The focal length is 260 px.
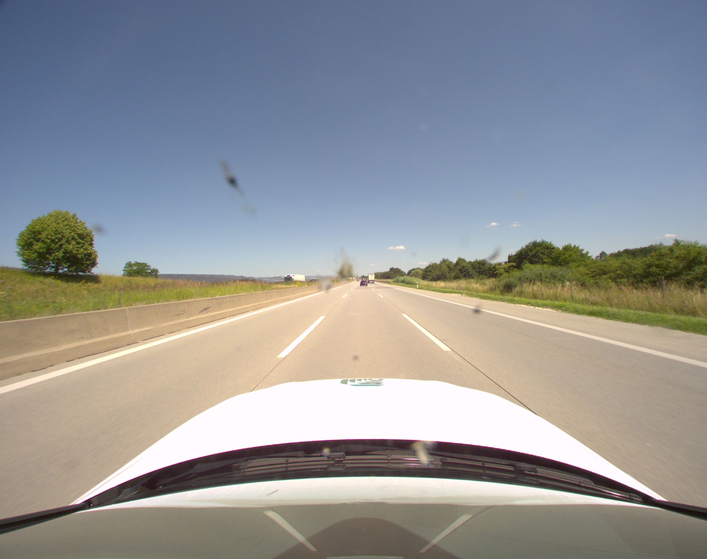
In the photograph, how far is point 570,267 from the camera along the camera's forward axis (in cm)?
2573

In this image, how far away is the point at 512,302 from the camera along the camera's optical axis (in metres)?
16.8

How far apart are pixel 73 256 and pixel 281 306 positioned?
3213 centimetres

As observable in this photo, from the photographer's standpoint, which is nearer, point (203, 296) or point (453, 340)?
point (453, 340)

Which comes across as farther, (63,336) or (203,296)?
(203,296)

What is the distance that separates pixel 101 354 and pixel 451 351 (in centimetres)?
752

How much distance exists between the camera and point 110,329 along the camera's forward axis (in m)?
6.27

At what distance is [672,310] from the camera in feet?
36.3

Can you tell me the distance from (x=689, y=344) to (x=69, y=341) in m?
13.1

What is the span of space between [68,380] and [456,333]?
315 inches

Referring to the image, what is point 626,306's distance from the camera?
502 inches

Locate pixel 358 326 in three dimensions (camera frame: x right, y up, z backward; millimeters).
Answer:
(2, -1552, -8554)

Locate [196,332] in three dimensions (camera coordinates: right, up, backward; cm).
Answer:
(-492, -165, -805)

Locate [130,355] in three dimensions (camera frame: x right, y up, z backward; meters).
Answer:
(-4.88, -1.64, -5.65)

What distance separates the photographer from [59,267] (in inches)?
1221

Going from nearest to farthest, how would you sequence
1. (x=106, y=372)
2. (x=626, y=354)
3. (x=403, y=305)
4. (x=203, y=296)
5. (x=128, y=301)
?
(x=106, y=372) < (x=626, y=354) < (x=128, y=301) < (x=203, y=296) < (x=403, y=305)

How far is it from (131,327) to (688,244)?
2594 cm

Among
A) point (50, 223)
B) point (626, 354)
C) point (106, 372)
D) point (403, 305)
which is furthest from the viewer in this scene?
point (50, 223)

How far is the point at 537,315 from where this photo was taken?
1066 centimetres

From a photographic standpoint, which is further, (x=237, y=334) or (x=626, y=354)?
(x=237, y=334)

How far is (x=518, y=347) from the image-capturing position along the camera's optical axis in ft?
19.1

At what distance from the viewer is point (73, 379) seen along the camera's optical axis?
4.23 meters

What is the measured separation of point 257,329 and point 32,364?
14.6ft
